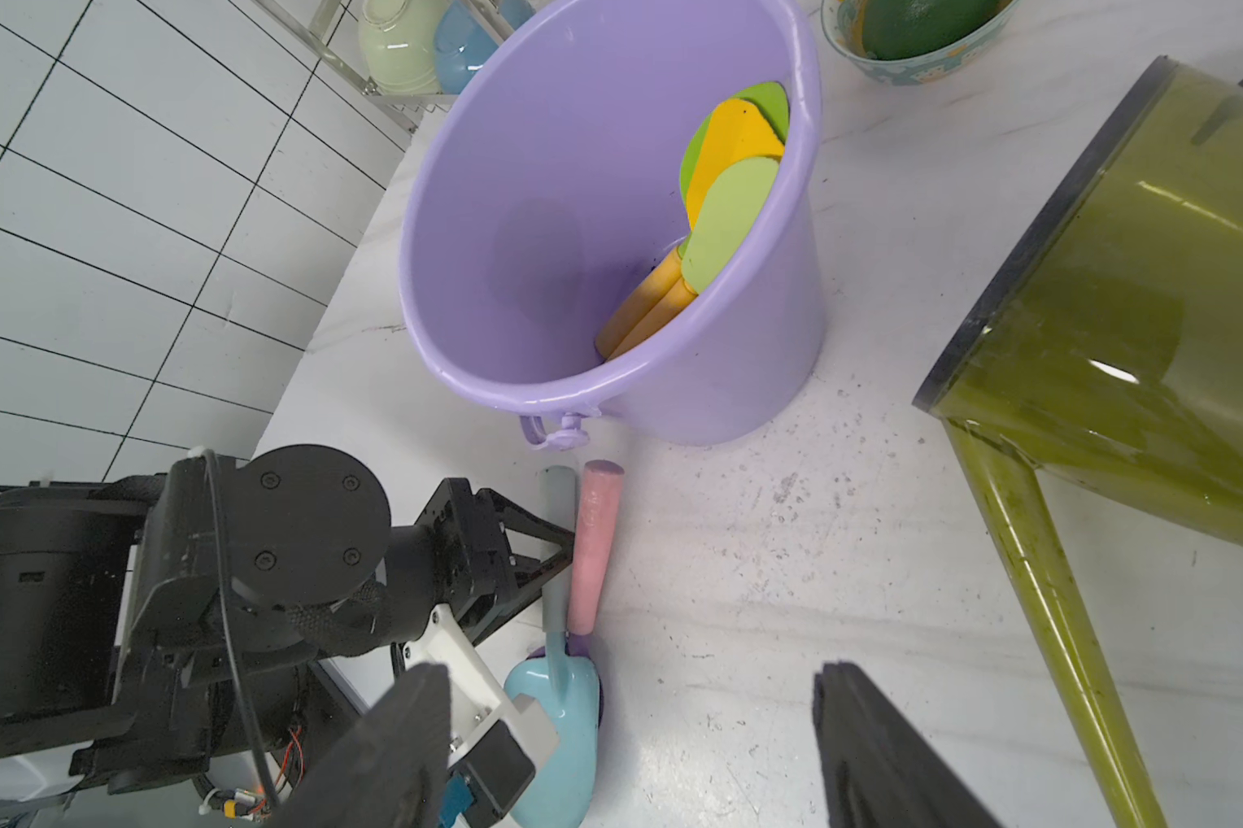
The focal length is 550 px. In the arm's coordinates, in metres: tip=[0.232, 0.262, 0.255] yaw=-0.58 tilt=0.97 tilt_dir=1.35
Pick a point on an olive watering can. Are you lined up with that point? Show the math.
Olive watering can: pixel (1188, 354)
Where the gripper would land, going straight down: (840, 658)
Error right in the image ≈ 0.142 m
Error up in the image ≈ 0.093 m
Image right, in the arm's axes = (cos(yaw), sin(yaw)) = (cos(-0.58), sin(-0.58)) = (0.836, -0.548)
Image up, in the arm's axes = (-sin(yaw), cos(yaw)) = (0.548, 0.836)
Move = error right × image right + error up × image up = 0.142 × (0.836, -0.548) + 0.093 × (0.548, 0.836) = (0.170, 0.000) m
Target = tip + move = (0.232, 0.262) + (0.170, 0.000) = (0.402, 0.262) m
Distance to move = √(0.170² + 0.000²) = 0.170 m
Lined up (within 0.02 m)? 0.170 ≥ 0.02, so no
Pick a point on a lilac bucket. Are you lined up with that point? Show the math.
Lilac bucket: pixel (543, 215)
Where the gripper would land, going straight down: (840, 658)
Error right in the image ≈ -0.131 m
Error up in the image ≈ 0.238 m
Image right, in the arm's axes = (cos(yaw), sin(yaw)) = (cos(-0.58), sin(-0.58)) = (0.836, -0.548)
Image up, in the arm's axes = (-sin(yaw), cos(yaw)) = (0.548, 0.836)
Move = error right × image right + error up × image up = -0.131 × (0.836, -0.548) + 0.238 × (0.548, 0.836) = (0.021, 0.271) m
Target = tip + move = (0.232, 0.262) + (0.021, 0.271) = (0.253, 0.533) m
Distance to move = √(0.021² + 0.271²) = 0.272 m
Lined up (within 0.02 m)? 0.272 ≥ 0.02, so no
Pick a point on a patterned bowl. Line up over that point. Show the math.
Patterned bowl: pixel (847, 11)
Where the gripper would land, going straight down: (840, 658)
Error right in the image ≈ 0.064 m
Error up in the image ≈ 0.361 m
Image right, in the arm's axes = (cos(yaw), sin(yaw)) = (cos(-0.58), sin(-0.58)) = (0.836, -0.548)
Image up, in the arm's axes = (-sin(yaw), cos(yaw)) = (0.548, 0.836)
Move = error right × image right + error up × image up = 0.064 × (0.836, -0.548) + 0.361 × (0.548, 0.836) = (0.251, 0.267) m
Target = tip + move = (0.232, 0.262) + (0.251, 0.267) = (0.483, 0.529) m
Distance to move = √(0.251² + 0.267²) = 0.366 m
Lined up already (within 0.02 m)? 0.366 ≥ 0.02, so no
